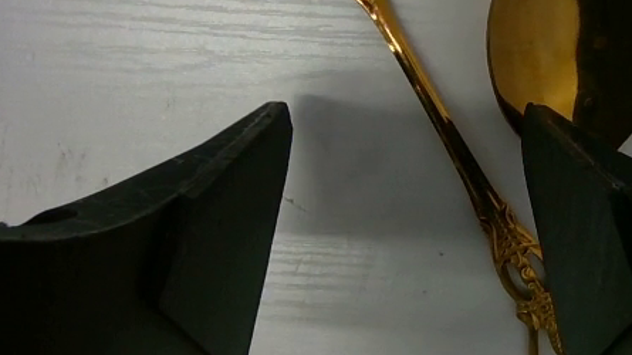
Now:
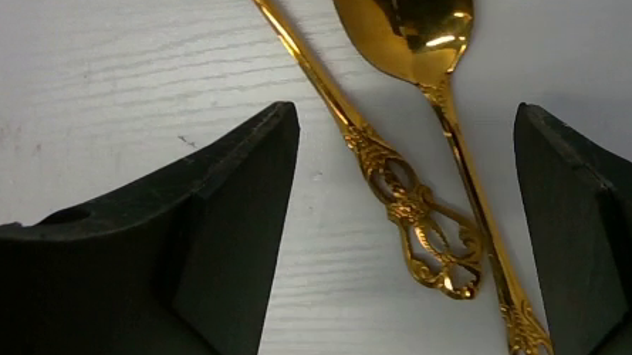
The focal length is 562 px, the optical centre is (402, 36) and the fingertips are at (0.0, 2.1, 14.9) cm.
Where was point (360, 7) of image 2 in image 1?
[515, 68]
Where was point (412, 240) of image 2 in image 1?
[540, 343]
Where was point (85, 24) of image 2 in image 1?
[174, 43]
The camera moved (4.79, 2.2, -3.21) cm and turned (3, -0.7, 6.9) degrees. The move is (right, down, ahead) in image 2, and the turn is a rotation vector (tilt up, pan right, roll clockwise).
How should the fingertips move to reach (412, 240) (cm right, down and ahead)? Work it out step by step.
Match in image 1: (540, 343)
Lens distortion: small
Without the rotation = (540, 343) rotated by (-3, 0.7, -6.9) degrees = (591, 363)
Disparity in x = 591 - 412 = 179 px
Pixels from centre = 591 - 402 = 189 px
Depth = (focal length · move right - pixels from centre · move ahead) / disparity = (562 · 4.79 - 189 · (-3.21)) / 179 = (2691.98 - (-606.69)) / 179 = 3298.67 / 179 = 18.4 cm
Right of the camera = (x - centre x) · depth / focal length = (412 - 402) · 18.4 / 562 = 0.3 cm
Down from the camera = (y - centre y) · depth / focal length = (240 - 36) · 18.4 / 562 = 6.7 cm
Offset = (right, down, depth) - fingertips = (0.3, 6.7, 18.4) - (0.0, 2.1, 14.9) = (0.3, 4.6, 3.5) cm
Between the fingers? no
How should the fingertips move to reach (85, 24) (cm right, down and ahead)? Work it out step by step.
Match in image 1: (174, 43)
Lens distortion: small
Without the rotation = (174, 43) rotated by (-3, 0.7, -6.9) degrees = (185, 99)
Disparity in x = 185 - 85 = 100 px
Pixels from centre = 185 - 402 = -217 px
Depth = (focal length · move right - pixels from centre · move ahead) / disparity = (562 · 4.79 - (-217) · (-3.21)) / 100 = (2691.98 - 696.57) / 100 = 1995.41 / 100 = 20.0 cm
Right of the camera ≈ -11.5 cm
Down from the camera ≈ -0.4 cm
Offset = (right, down, depth) - fingertips = (-11.5, -0.4, 20.0) - (0.0, 2.1, 14.9) = (-11.5, -2.5, 5.1) cm
Between the fingers? no
